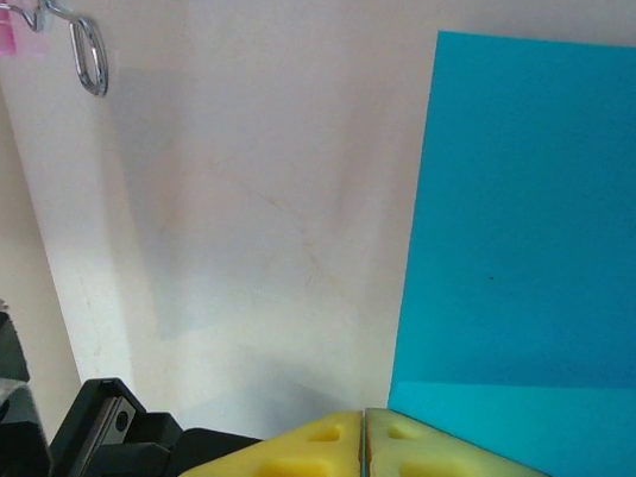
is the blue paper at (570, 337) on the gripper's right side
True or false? true
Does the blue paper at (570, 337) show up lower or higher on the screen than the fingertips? higher
